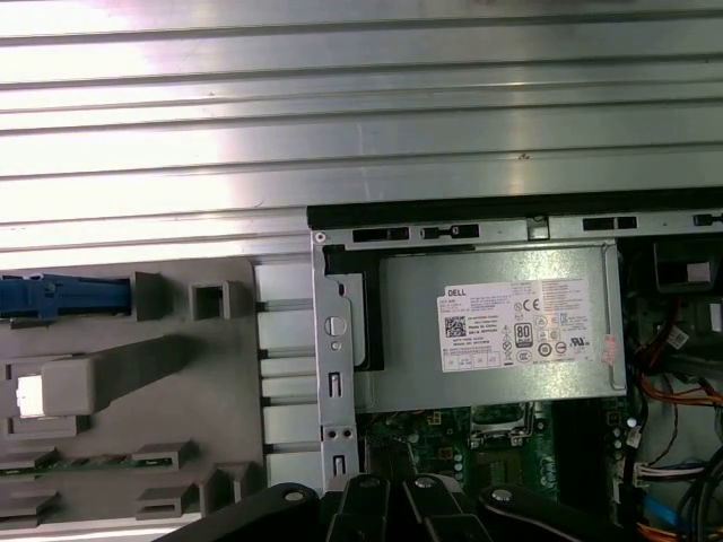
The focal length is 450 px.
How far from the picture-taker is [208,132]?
1.252 ft

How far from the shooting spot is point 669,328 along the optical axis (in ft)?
1.04

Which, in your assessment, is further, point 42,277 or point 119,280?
point 119,280

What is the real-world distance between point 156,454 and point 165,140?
0.26 metres

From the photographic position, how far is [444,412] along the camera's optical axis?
35.7 cm

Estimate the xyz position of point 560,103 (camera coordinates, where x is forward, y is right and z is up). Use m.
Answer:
(0.390, 0.175, 0.152)

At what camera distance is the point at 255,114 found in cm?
38.3

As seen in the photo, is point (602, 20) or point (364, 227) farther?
point (602, 20)

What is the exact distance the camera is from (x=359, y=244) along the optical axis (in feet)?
0.70

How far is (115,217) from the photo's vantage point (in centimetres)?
37.8

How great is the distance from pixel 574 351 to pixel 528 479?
7.38 inches

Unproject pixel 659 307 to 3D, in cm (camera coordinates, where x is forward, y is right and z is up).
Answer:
(36.8, 24.7, -2.6)

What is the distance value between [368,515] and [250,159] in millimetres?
338

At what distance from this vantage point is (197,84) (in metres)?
0.38

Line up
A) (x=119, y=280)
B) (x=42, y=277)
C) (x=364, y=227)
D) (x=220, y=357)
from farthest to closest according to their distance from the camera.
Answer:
(x=220, y=357)
(x=119, y=280)
(x=42, y=277)
(x=364, y=227)

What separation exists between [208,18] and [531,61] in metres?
0.28

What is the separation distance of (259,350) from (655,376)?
320mm

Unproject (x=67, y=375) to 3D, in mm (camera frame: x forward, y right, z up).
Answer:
(229, -153, -52)

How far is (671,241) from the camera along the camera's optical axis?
225mm

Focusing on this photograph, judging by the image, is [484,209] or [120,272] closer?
[484,209]

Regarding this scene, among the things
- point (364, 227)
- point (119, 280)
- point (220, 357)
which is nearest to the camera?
point (364, 227)

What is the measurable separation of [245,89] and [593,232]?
30.5 centimetres

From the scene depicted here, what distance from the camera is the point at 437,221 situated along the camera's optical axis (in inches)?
8.37
